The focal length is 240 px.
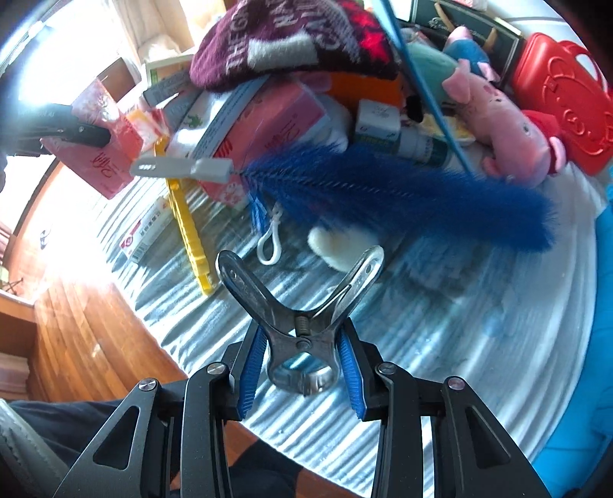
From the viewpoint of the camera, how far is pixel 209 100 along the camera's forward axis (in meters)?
0.164

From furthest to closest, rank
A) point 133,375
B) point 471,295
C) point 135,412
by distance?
point 133,375 → point 471,295 → point 135,412

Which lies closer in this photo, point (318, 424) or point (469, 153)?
point (318, 424)

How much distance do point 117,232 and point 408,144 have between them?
0.351 meters

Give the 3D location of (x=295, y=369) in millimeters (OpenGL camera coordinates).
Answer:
(-4, -59, -122)

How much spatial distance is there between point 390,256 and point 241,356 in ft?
0.480

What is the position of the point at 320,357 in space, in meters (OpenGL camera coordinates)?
(0.009, -0.048, -0.111)

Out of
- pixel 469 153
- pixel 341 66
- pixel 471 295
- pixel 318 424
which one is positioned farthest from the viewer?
pixel 469 153

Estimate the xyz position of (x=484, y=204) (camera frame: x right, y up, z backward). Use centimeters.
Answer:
(15.4, 4.9, -15.3)

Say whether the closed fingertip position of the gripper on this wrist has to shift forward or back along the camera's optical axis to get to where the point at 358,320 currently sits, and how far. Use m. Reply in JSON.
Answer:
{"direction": "forward", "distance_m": 0.044}

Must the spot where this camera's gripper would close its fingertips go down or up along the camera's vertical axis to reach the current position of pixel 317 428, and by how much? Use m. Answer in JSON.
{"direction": "down", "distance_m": 0.090}

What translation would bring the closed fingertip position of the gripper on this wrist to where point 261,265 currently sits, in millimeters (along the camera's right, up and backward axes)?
(-35, 34, -66)

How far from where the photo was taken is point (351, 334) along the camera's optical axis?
0.332ft

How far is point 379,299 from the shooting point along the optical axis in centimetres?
17.7

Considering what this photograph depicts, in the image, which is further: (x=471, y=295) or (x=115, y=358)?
(x=115, y=358)

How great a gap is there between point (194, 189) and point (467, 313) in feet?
0.978

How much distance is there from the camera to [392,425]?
0.167ft

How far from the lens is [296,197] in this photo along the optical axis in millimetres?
150

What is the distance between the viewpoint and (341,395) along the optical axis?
0.512ft

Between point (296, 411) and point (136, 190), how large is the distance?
0.314 m

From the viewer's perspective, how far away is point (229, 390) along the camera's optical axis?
0.071 m

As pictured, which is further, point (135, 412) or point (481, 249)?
point (481, 249)

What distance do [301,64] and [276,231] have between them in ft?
0.448

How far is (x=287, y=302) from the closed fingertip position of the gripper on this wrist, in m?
0.056

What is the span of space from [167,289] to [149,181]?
16.0cm

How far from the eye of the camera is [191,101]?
0.596 feet

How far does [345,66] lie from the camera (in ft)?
0.413
